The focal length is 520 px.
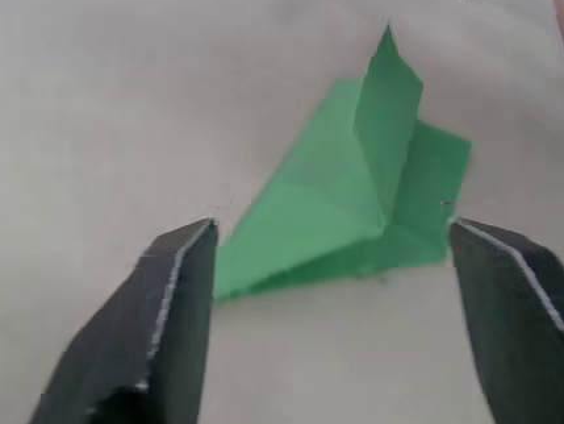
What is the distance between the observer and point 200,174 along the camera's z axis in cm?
19.4

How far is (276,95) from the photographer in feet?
0.777

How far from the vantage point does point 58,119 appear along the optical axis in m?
0.189

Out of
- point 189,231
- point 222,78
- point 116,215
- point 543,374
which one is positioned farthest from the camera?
point 222,78

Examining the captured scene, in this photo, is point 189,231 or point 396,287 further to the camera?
point 396,287

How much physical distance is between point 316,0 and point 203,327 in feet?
0.867

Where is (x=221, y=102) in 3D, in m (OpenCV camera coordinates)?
(-0.026, -0.047, 0.222)

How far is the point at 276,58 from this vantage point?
0.255 meters

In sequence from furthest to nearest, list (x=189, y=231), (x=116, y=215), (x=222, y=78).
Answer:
(x=222, y=78)
(x=116, y=215)
(x=189, y=231)

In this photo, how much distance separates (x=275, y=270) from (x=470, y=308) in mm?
89

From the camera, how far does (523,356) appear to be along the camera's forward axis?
71 mm

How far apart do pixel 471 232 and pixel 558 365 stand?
3.2 cm

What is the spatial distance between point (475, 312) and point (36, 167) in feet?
0.481

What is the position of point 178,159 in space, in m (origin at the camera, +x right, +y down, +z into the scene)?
(-0.039, -0.020, 0.195)

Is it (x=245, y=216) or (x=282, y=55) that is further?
(x=282, y=55)

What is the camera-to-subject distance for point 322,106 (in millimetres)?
240

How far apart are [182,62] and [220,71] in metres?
0.017

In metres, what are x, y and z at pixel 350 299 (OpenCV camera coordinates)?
(0.024, 0.030, 0.182)

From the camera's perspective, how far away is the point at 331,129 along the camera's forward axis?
228 millimetres

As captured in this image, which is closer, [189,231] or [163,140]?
[189,231]

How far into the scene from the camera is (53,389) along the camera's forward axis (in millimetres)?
60

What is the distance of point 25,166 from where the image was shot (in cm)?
17.3

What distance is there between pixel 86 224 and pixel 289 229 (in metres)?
0.069
